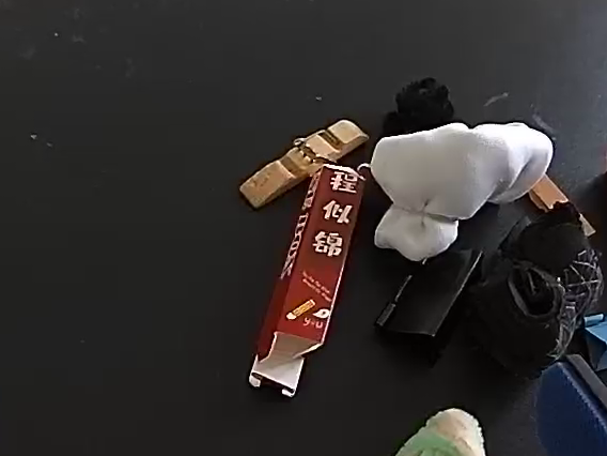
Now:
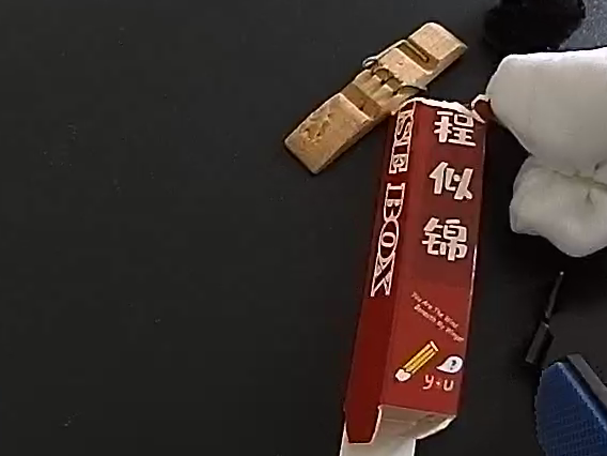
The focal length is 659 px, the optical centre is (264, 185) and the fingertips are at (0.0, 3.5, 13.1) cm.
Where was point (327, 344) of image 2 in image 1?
[253, 305]
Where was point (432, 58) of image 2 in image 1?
[340, 141]
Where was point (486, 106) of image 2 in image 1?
[367, 170]
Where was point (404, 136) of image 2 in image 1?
[313, 187]
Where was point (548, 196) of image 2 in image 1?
[397, 222]
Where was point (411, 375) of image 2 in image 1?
[296, 316]
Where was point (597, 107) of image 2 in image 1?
[423, 164]
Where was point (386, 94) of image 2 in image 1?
[306, 162]
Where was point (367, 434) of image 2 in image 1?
[266, 351]
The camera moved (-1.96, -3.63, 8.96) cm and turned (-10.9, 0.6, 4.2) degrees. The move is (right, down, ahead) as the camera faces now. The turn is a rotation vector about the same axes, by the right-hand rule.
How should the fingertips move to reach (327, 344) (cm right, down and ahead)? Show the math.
Same point in image 1: (253, 305)
Lens distortion: small
Without the rotation = (253, 305) rotated by (10.9, -0.6, -4.2) degrees = (250, 179)
Parallax in y = 179 - 344 = -165 px
Pixels from centre = 179 - 185 = -6 px
Depth = (focal length * move down - pixels from centre * move ahead) / parallax = (659 * (-3.63) - (-6) * 8.96) / (-165) = (-2392.17 - (-53.76)) / (-165) = -2338.41 / (-165) = 14.2 cm
Right of the camera = (x - centre x) * depth / focal length = (327 - 264) * 14.2 / 659 = 1.4 cm
Down from the camera = (y - centre y) * depth / focal length = (344 - 185) * 14.2 / 659 = 3.4 cm
Offset = (right, down, depth) - fingertips = (1.4, 3.4, 14.2) - (0.0, 3.5, 13.1) = (1.4, -0.1, 1.1) cm
Would the fingertips close on that exact spot? maybe
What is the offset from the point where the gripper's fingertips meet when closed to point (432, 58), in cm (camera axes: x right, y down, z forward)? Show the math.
Same point in image 1: (340, 141)
Lens distortion: small
Without the rotation = (340, 141) rotated by (10.9, -0.6, -4.2) degrees = (327, 7)
Parallax in x = 327 - 432 = -105 px
Pixels from centre = 327 - 264 = 63 px
Depth = (focal length * move right - pixels from centre * move ahead) / parallax = (659 * (-1.96) - 63 * 8.96) / (-105) = (-1291.64 - 564.48) / (-105) = -1856.12 / (-105) = 17.7 cm
Right of the camera ~ 4.6 cm
Down from the camera ~ -3.5 cm
Offset = (right, down, depth) - fingertips = (4.6, -3.5, 17.7) - (0.0, 3.5, 13.1) = (4.6, -7.0, 4.6) cm
Would the fingertips close on that exact spot? no
